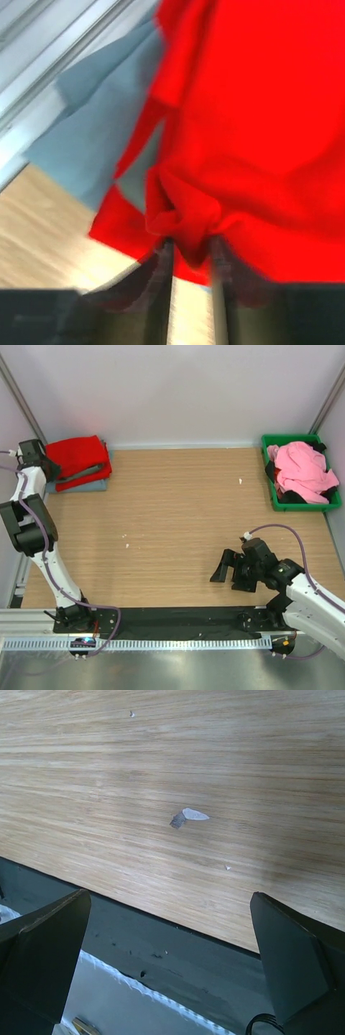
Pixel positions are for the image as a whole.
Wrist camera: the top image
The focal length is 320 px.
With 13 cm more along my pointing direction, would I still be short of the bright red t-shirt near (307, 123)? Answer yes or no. no
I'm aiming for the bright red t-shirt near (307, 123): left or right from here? right
